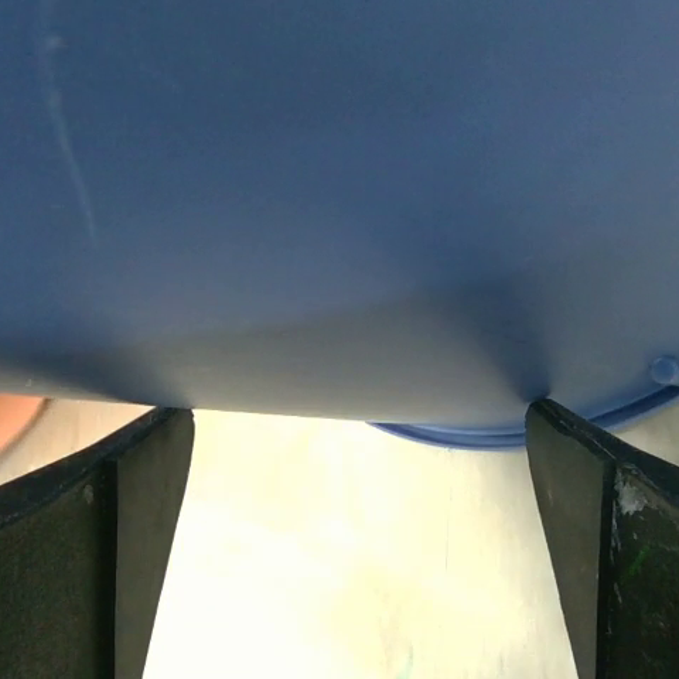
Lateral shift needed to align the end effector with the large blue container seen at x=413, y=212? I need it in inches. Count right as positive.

0.3

